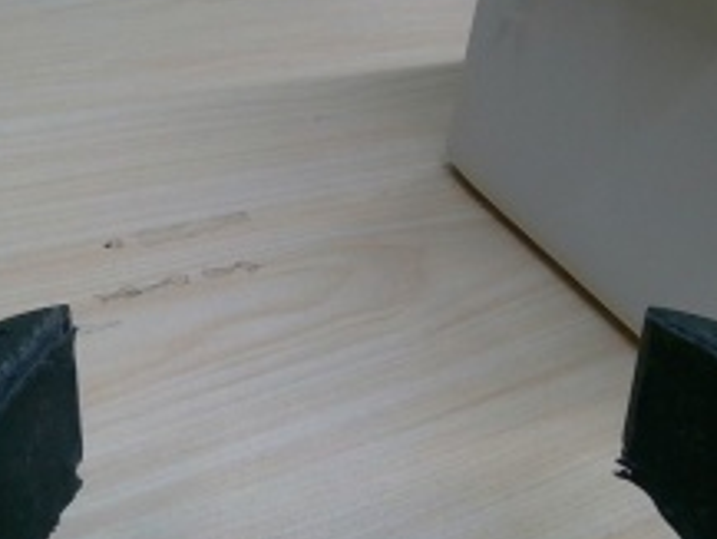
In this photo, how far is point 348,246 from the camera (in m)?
0.250

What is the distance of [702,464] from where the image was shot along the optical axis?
91mm

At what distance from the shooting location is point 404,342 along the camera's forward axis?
8.66 inches

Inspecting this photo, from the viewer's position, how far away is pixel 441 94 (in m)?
0.346

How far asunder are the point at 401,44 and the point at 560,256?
0.176 meters

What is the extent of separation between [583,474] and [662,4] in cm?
12.8

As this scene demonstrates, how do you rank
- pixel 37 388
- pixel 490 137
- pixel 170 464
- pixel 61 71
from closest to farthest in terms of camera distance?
1. pixel 37 388
2. pixel 170 464
3. pixel 490 137
4. pixel 61 71

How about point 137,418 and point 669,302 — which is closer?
point 137,418

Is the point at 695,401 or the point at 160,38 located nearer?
the point at 695,401

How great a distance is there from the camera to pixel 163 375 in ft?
0.641

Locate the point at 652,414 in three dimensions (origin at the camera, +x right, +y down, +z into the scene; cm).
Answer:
(3.9, 2.0, 9.9)

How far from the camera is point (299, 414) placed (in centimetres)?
19.3

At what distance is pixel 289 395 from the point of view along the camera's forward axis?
0.197m

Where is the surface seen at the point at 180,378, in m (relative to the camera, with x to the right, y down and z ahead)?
(-0.050, 0.031, 0.196)

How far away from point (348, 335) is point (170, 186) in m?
0.094

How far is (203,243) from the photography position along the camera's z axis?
0.240 m

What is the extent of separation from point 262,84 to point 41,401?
0.874 feet

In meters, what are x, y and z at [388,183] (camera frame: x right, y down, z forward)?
(0.011, -0.033, 0.283)

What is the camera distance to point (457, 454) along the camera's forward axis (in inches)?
7.57

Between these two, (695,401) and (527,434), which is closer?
(695,401)

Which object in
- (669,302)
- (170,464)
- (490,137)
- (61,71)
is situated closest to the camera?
(170,464)

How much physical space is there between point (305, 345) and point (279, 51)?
0.646 feet
